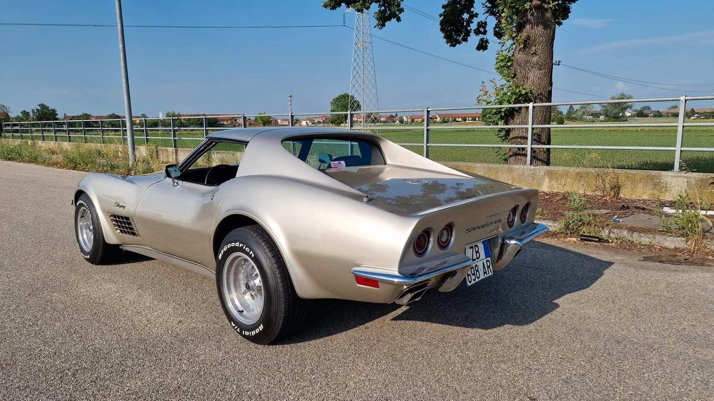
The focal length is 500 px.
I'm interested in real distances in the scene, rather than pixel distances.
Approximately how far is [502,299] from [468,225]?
3.70 feet

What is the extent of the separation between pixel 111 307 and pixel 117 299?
0.51 ft

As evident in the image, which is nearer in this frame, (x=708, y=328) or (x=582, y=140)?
(x=708, y=328)

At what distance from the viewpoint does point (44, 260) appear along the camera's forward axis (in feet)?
15.8

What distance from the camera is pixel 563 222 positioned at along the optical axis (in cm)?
582

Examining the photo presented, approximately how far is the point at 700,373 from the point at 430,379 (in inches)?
56.1

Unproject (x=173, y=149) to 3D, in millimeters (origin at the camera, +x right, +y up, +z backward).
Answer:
(-5340, 1487, -14562)

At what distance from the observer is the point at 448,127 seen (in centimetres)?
995

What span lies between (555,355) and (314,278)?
57.0 inches

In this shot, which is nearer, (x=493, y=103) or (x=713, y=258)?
(x=713, y=258)

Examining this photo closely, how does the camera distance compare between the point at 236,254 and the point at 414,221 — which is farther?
the point at 236,254

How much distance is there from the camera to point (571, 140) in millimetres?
27500

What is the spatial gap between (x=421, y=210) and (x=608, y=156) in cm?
1409

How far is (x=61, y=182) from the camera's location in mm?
11367

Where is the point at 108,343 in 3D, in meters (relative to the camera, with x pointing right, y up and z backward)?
(-1.51, -0.87, -3.04)

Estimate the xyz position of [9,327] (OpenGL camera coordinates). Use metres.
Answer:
(-2.27, -0.83, -3.27)

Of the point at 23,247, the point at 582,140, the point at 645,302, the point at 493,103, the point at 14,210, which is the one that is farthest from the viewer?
the point at 582,140

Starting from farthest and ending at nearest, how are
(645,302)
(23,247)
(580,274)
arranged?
(23,247) > (580,274) > (645,302)

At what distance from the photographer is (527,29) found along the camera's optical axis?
29.0ft

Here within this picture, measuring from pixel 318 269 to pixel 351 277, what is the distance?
0.21 m

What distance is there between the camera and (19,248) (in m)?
5.27

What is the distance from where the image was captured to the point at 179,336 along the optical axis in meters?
3.14

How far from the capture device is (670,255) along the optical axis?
4938mm
